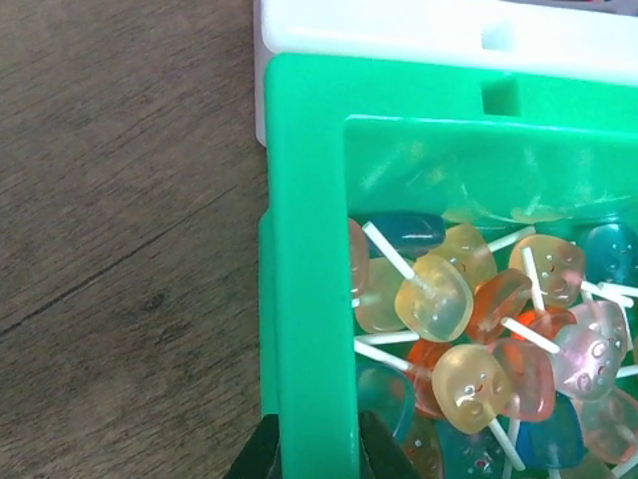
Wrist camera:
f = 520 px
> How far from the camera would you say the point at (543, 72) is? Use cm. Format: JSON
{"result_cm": 8.0}
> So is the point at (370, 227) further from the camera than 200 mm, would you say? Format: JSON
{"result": false}
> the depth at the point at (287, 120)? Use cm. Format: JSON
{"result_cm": 7.0}
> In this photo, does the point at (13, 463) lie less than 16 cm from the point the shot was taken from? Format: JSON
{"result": true}
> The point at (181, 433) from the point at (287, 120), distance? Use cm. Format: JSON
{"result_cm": 9.8}
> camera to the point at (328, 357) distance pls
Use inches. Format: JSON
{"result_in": 2.7}
